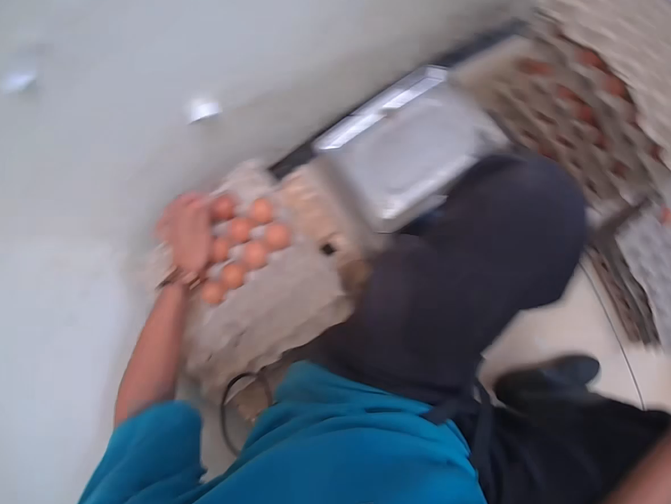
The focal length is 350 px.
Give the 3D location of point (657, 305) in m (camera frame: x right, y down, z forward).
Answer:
(0.647, 0.094, 0.475)

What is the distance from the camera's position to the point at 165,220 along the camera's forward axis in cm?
49.2

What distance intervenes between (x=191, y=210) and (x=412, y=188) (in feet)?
1.31

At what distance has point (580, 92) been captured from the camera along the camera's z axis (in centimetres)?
36.0

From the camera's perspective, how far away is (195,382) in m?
0.54

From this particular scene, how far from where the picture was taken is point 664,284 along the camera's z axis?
0.47 metres

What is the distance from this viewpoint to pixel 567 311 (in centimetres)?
69.7

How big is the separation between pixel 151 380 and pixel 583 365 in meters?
0.83

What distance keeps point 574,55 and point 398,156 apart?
403mm

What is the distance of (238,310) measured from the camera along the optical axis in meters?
0.53

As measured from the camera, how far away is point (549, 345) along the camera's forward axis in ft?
2.41

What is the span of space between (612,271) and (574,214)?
0.48 metres

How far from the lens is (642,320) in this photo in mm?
540

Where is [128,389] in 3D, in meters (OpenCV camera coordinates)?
(-0.246, 0.155, 0.336)

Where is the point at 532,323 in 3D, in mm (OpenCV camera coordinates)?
(475, 167, 738)

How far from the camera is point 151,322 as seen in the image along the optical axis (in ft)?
1.30

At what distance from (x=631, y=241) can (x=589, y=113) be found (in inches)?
12.52
